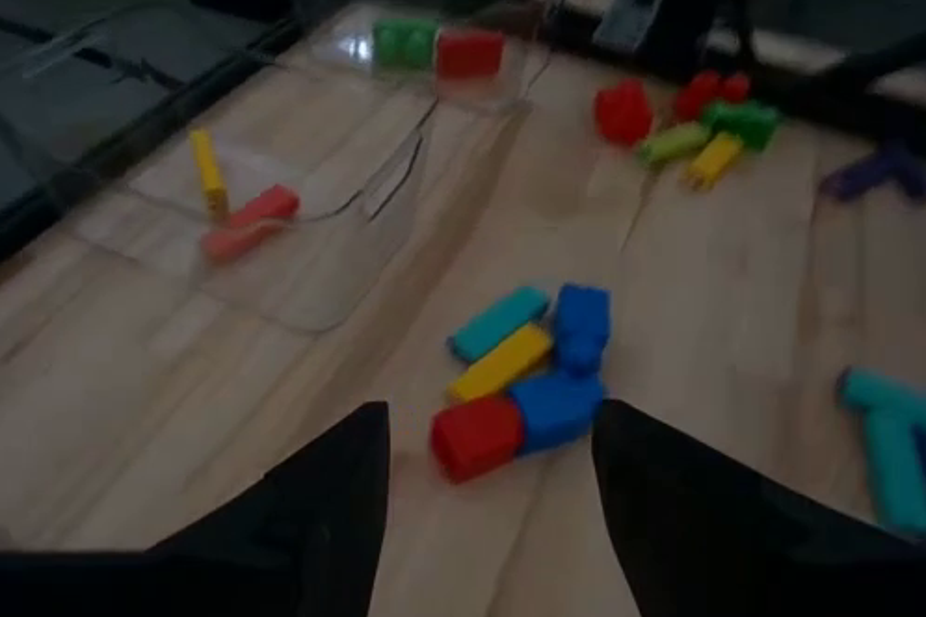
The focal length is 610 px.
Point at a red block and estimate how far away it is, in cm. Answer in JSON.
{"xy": [478, 426], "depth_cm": 32.8}
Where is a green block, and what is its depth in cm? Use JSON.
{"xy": [404, 36], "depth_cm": 59.4}
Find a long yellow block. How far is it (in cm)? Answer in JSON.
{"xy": [523, 350], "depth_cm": 38.2}
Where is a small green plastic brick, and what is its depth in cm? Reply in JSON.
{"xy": [685, 138], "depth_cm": 54.8}
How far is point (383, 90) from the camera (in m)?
0.587
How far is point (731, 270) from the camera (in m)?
0.467
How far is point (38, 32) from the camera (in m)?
2.181
